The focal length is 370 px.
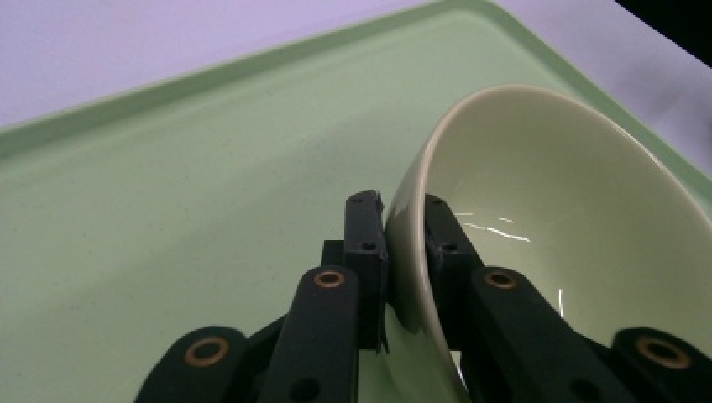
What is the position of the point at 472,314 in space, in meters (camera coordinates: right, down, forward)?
(0.021, 0.021, 0.067)

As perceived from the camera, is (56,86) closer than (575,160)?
No

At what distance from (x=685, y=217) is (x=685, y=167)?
0.183 meters

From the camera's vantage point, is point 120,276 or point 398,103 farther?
point 398,103

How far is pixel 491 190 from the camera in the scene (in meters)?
0.142

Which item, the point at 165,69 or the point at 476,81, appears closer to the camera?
the point at 165,69

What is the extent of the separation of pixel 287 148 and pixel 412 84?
0.305ft

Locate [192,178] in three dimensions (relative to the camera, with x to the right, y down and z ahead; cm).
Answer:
(-6.8, -0.9, 15.0)

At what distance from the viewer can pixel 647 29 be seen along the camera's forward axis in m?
0.361

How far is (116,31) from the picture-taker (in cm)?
18.0

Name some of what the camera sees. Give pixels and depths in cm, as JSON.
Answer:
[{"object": "bowl", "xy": [538, 227], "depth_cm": 14.4}]

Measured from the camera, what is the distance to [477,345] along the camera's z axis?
0.218 feet

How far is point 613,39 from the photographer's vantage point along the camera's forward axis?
32.8 cm

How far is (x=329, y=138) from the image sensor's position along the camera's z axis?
180mm

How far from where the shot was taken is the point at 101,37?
0.577ft

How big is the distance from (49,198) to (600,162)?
0.621 feet

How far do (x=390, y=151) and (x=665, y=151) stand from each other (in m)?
0.198

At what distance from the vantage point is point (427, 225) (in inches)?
3.33
